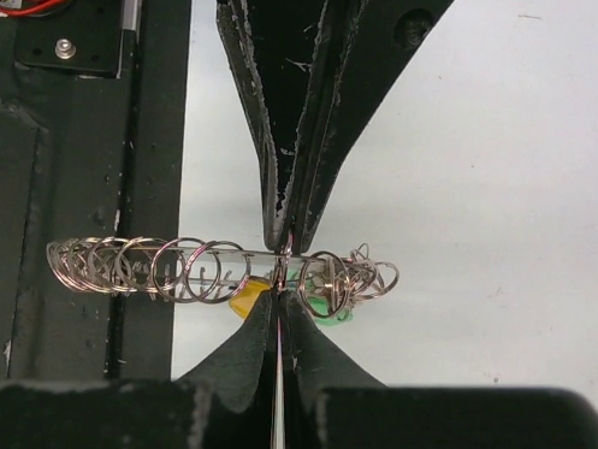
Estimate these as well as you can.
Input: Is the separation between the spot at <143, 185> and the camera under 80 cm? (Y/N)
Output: Y.
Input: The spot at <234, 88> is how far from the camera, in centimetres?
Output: 37.5 cm.
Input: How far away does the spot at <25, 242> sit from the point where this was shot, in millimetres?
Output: It's 312 mm away.
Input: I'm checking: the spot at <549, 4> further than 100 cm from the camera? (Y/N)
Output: N.
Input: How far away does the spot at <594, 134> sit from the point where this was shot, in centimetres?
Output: 43.6 cm.
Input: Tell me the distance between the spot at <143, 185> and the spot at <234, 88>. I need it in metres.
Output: Somewhere around 0.106 m.
